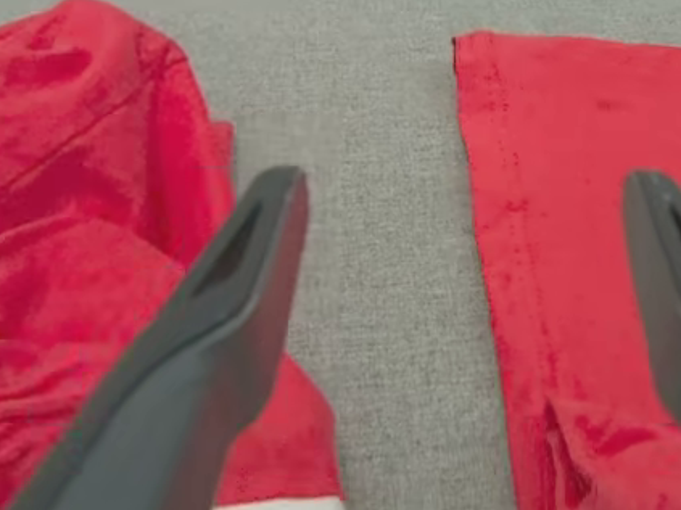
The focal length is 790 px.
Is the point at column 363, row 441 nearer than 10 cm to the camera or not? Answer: no
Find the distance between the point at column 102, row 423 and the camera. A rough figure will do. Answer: The camera is 7 cm from the point at column 102, row 423.
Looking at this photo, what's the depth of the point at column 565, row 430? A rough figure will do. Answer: Roughly 19 cm from the viewpoint.
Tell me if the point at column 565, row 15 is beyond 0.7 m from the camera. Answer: no
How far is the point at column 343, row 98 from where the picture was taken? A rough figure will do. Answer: The point at column 343, row 98 sits about 31 cm away.
